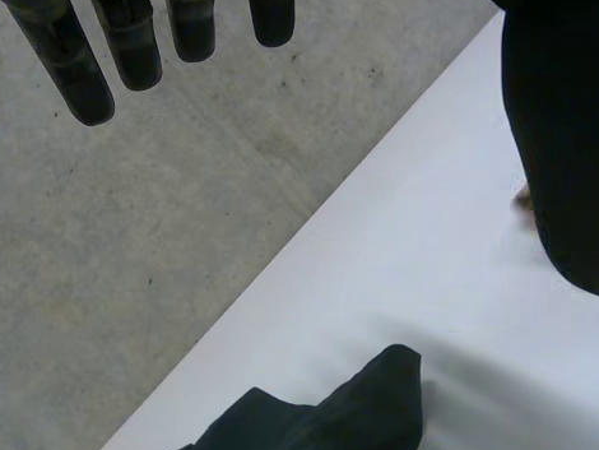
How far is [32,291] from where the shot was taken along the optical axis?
1.912 feet

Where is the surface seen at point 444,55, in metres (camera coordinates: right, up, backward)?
(0.214, 0.251, -0.750)

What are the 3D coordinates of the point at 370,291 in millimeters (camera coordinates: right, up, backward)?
(59, -56, -419)

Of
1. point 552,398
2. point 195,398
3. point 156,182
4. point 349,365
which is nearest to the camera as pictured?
point 552,398

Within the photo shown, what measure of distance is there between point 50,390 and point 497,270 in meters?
0.54

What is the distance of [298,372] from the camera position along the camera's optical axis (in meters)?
0.41

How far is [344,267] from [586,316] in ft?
0.86

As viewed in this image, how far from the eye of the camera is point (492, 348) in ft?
0.91

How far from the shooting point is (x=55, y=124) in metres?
0.58

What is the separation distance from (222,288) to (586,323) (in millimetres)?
482

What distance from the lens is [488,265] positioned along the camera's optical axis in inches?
12.94

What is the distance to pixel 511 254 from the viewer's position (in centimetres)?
31.9

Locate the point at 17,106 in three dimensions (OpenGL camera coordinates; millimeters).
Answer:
(-325, 136, -566)

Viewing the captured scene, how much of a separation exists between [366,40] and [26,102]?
0.45 meters

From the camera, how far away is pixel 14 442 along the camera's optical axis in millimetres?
585

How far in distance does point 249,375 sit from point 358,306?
13.6 centimetres

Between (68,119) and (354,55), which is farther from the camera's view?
(354,55)

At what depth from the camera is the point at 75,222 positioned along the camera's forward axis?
1.951ft

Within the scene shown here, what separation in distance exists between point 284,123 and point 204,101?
0.11m

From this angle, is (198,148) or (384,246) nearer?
(384,246)

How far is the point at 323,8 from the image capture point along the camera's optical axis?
2.239ft

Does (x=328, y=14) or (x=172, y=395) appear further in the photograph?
(x=328, y=14)

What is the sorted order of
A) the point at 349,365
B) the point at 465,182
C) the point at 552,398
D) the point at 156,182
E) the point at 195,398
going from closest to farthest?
the point at 552,398, the point at 349,365, the point at 465,182, the point at 195,398, the point at 156,182
